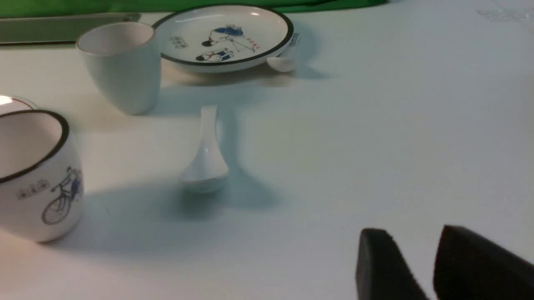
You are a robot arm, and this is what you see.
Prompt: To tow the black-rimmed cup at (33, 175) further from the centre of the photo, which side of it should the rope be tied to, left or right?
Response: left

Prompt: When the black-rimmed cup at (33, 175) is dragged toward the photo's centre, which side of it leads, left or right?
Response: right

Prompt: Suppose the black-rimmed cup at (33, 175) were placed in the plain white cup at (121, 66)'s spot. Would it appear smaller in the camera image than it does now?
Response: yes

Prompt: Which half of the frame is the worse place to drop a tool that must not touch the plain white cup at (121, 66), right or left?
Response: left

